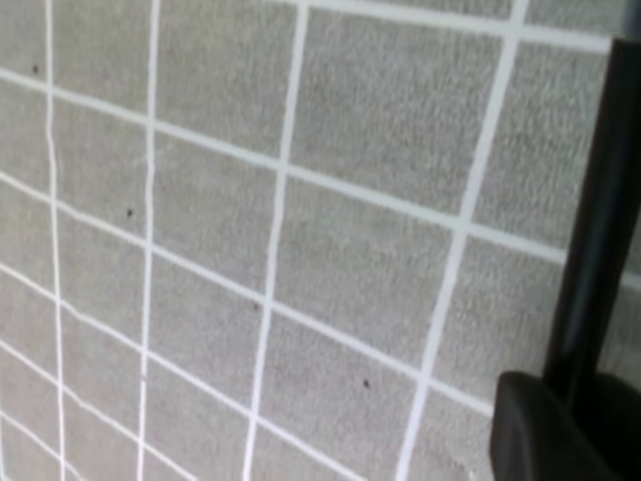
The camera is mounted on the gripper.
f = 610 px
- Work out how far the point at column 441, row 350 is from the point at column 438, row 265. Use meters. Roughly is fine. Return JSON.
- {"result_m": 0.02}
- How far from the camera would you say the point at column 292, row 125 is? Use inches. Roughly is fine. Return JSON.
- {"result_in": 6}
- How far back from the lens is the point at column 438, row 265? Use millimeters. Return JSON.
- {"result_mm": 130}
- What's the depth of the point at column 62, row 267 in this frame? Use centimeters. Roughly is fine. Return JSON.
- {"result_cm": 21}
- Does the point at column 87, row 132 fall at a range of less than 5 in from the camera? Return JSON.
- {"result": false}
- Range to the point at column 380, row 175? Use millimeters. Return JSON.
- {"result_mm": 132}
